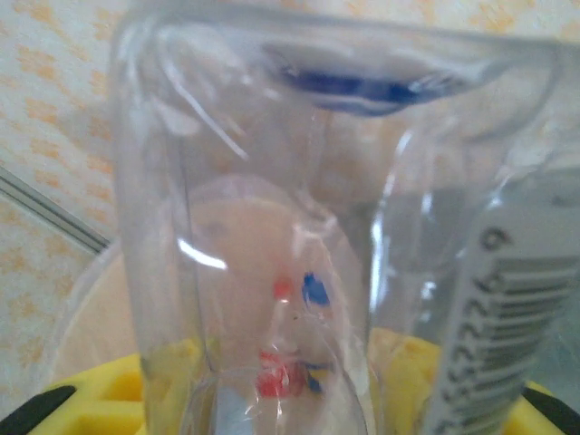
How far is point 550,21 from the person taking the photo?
1.242 ft

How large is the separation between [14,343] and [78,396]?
82.8 centimetres

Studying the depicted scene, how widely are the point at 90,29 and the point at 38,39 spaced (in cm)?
7.8

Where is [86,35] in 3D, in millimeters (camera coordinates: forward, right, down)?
(442, -261, -226)

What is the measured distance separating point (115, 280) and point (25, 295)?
526mm

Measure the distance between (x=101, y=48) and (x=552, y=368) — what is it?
684 mm

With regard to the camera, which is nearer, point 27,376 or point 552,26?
point 552,26

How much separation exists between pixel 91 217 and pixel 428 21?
76.5cm

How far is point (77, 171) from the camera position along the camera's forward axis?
2.189ft

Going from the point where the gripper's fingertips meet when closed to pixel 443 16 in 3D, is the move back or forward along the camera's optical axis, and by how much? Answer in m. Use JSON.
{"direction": "forward", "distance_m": 0.292}

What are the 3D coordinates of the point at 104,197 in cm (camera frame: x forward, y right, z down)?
(72.5, -38.9, -3.6)

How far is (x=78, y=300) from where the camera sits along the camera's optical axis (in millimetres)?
323

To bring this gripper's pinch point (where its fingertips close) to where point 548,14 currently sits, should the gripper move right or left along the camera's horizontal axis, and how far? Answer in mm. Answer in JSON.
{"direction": "right", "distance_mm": 271}

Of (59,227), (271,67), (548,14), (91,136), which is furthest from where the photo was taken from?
(59,227)

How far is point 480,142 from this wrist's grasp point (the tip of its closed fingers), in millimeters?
282

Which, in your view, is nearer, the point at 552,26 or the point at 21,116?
the point at 552,26

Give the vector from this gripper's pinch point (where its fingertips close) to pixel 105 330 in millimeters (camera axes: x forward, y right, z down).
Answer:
(243, -181, 76)

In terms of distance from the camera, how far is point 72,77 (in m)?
0.49

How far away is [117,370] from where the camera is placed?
70 millimetres

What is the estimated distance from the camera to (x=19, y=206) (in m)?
0.72

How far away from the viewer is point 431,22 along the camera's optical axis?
0.39 meters

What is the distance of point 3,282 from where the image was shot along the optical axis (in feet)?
2.22

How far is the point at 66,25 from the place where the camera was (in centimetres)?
43.4

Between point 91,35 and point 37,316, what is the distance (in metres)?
0.59

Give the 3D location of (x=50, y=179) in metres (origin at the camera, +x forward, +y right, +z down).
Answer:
(0.694, -0.481, -0.069)

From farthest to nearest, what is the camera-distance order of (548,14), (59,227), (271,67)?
(59,227) > (548,14) > (271,67)

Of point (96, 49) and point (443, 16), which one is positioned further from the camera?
point (96, 49)
